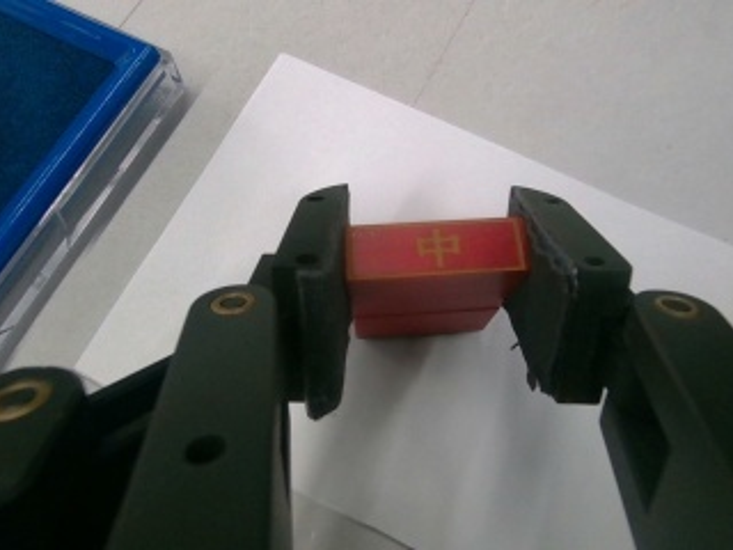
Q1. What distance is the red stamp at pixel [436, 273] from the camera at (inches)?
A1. around 3.7 inches

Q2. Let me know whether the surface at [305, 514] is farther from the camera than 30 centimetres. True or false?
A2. false

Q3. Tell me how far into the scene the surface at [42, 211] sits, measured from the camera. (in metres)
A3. around 0.122 metres

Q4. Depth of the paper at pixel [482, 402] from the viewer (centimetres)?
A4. around 12.1 centimetres

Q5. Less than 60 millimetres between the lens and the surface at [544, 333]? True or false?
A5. false

